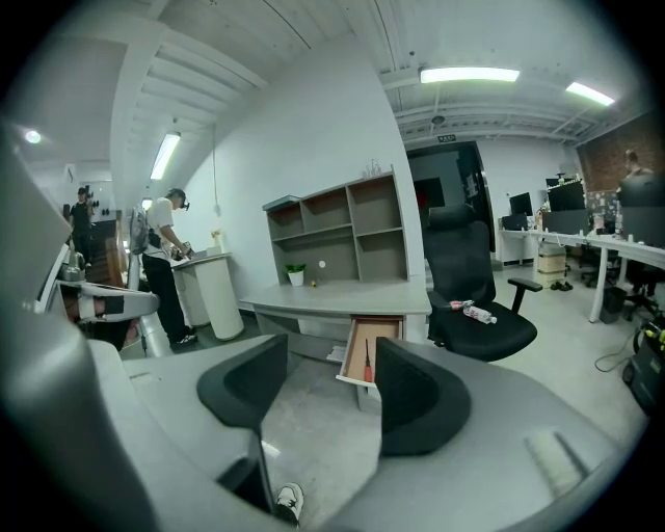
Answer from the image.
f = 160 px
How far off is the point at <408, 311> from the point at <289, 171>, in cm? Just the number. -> 117.3
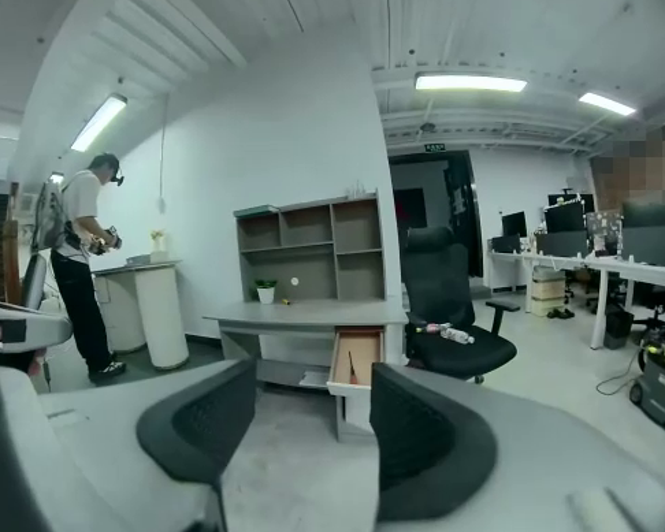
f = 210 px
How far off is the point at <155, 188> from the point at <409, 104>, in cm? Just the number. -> 307.5
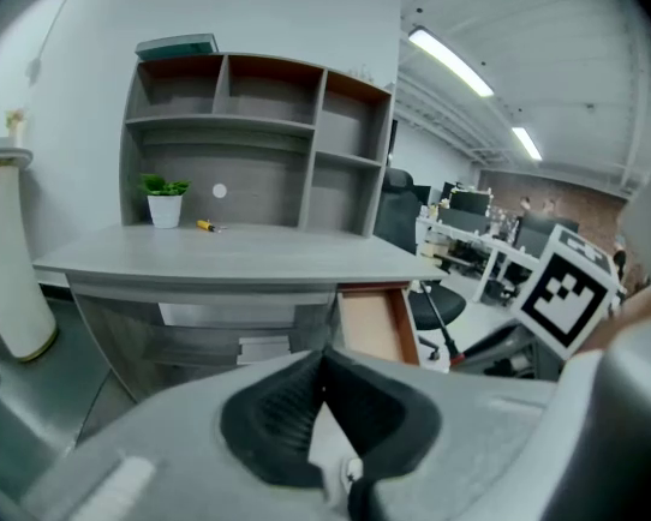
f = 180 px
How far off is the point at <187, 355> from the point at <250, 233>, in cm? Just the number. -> 51.1
